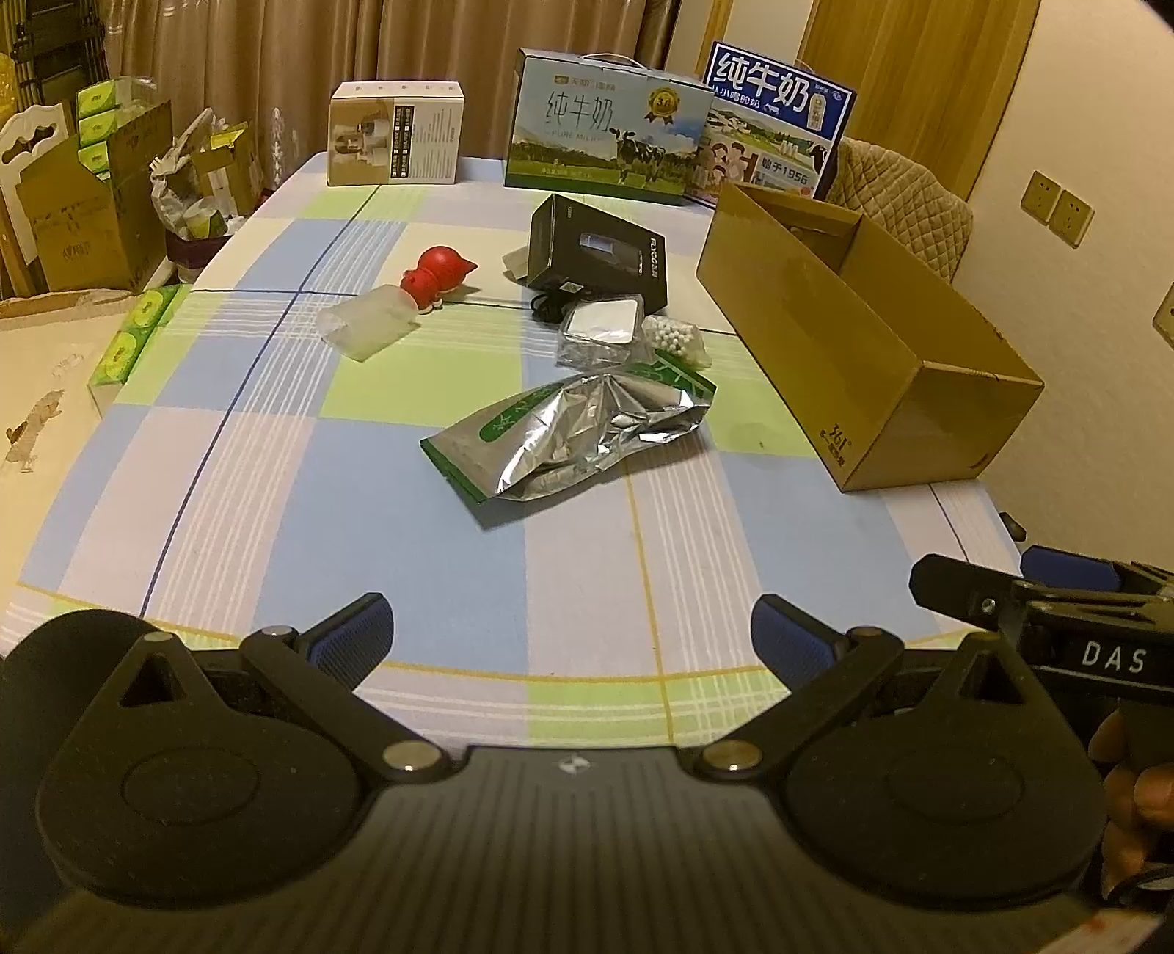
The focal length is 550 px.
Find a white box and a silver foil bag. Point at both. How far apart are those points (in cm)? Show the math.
White box: at (393, 130), depth ≈ 59.4 cm
Silver foil bag: at (532, 445), depth ≈ 32.8 cm
Difference across the image ≈ 47.7 cm
Depth difference = 59.4 − 32.8 = 26.6 cm
Total distance = √(difference across the image² + depth difference²) = √(47.7² + 26.6²) = 54.6 cm
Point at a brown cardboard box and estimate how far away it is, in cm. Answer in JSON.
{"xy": [894, 376], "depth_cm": 33.1}
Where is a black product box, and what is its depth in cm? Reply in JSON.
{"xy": [580, 246], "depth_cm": 44.1}
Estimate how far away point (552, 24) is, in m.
1.18
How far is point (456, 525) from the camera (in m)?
0.32
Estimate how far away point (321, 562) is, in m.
0.28
